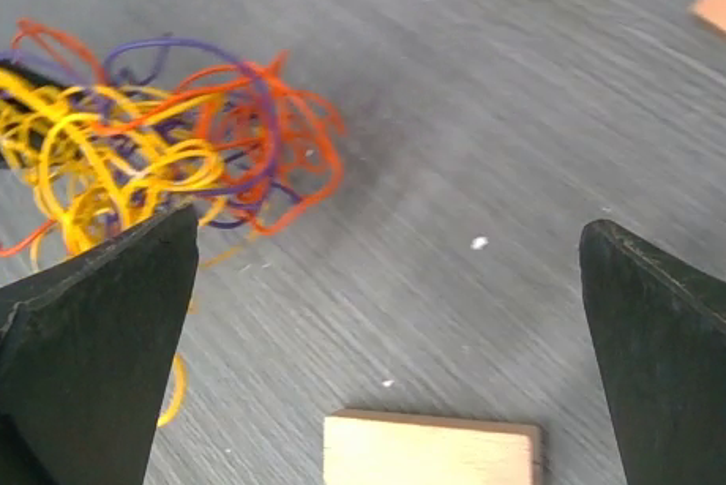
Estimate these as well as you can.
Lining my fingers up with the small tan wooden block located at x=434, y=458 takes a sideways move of 0.015 meters to the right.
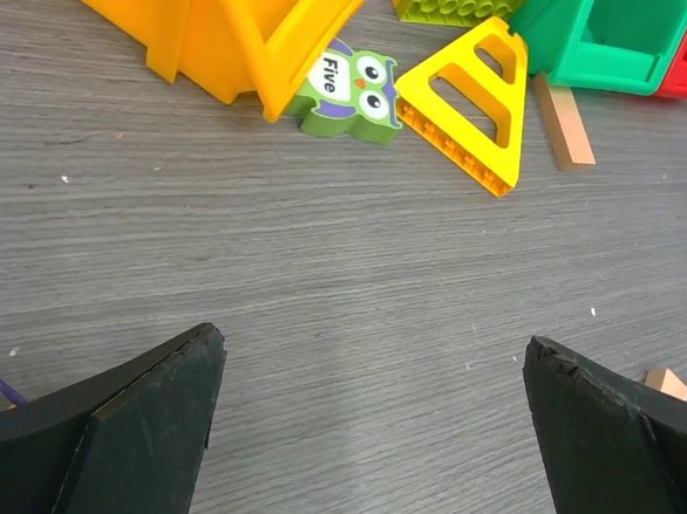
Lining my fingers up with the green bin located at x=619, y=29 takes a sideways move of 0.198 meters to the right.
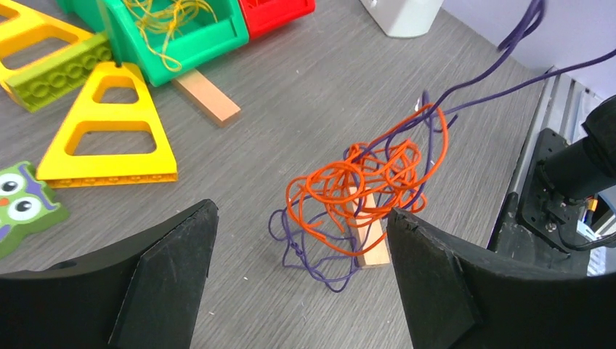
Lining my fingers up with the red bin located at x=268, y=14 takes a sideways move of 0.041 meters to the left.
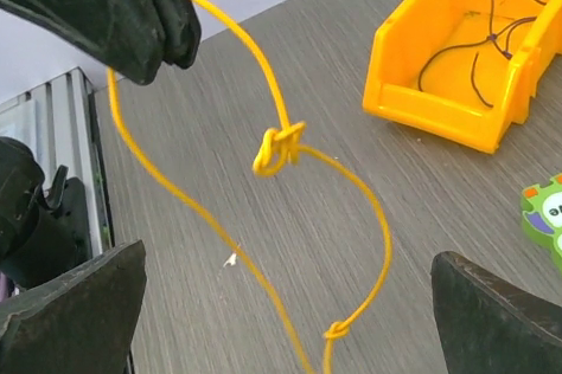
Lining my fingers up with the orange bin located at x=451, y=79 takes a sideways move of 0.144 meters to the right.
